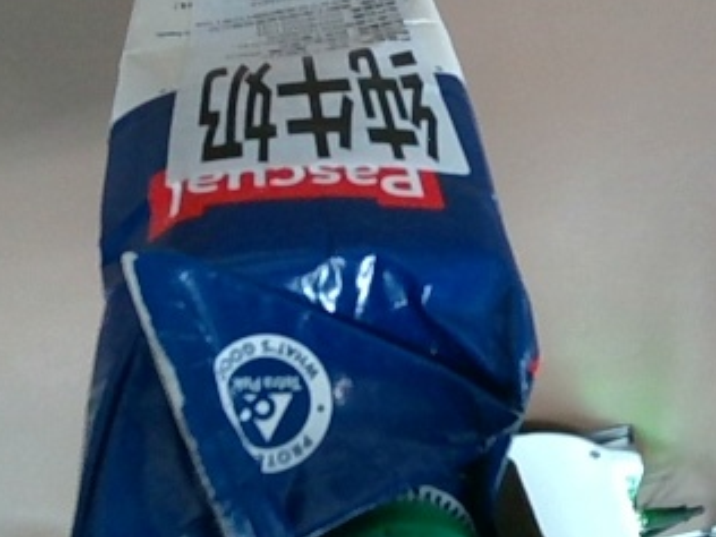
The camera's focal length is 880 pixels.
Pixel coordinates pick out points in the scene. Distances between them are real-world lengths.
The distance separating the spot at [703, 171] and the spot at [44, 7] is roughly 33.3 cm.
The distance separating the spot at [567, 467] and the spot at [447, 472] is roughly 51.2 cm.
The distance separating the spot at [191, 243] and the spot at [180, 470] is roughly 3.0 cm.
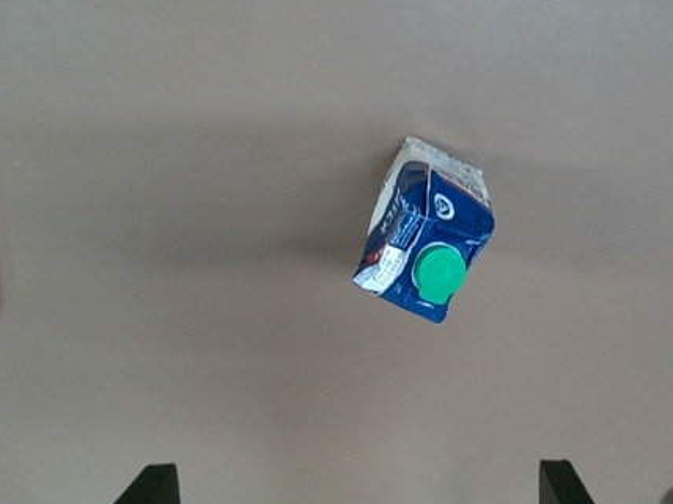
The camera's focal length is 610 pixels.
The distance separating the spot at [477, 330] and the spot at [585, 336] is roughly 10.8 cm.
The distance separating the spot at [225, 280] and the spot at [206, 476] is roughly 24.0 cm.
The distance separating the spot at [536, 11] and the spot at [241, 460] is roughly 54.4 cm.
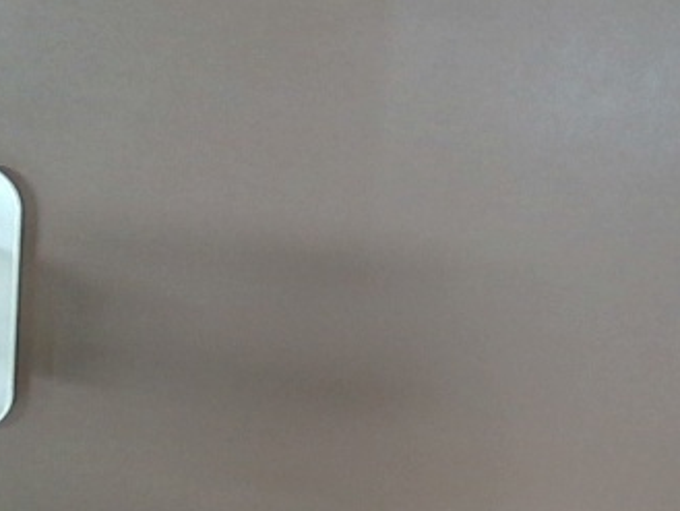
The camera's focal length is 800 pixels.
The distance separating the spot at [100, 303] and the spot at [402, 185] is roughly 26.3 cm.
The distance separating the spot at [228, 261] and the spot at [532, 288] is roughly 24.1 cm.
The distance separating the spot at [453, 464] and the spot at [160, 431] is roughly 24.7 cm.
